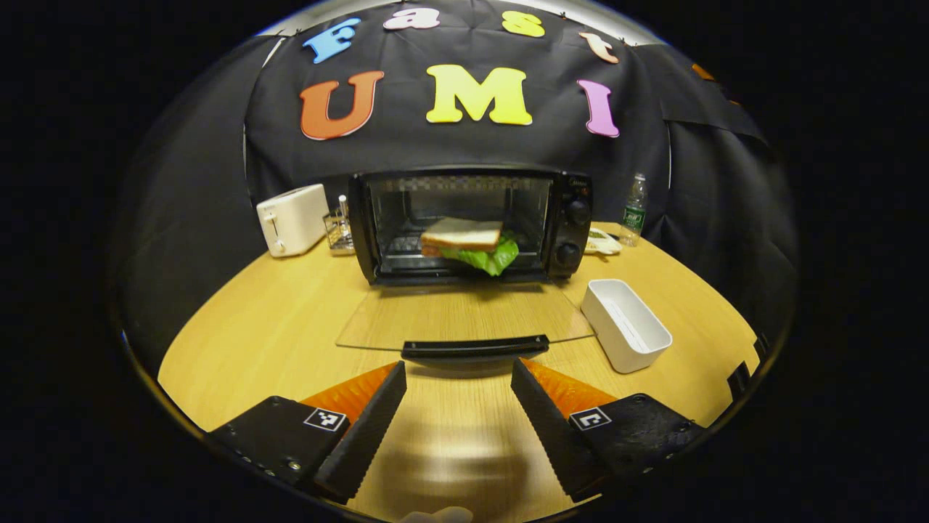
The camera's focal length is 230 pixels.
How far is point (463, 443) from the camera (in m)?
0.134
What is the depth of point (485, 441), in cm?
13.5
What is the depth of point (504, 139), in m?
0.569
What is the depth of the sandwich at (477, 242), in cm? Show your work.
Actual size ≈ 13.3 cm
Opposite edges: (427, 228), (517, 254)
Size in the image = √((517 - 427)² + (254 - 228)²) = 94 px
Depth = focal length × actual size / size in the image = 230 × 13.3 / 94 = 32.5 cm
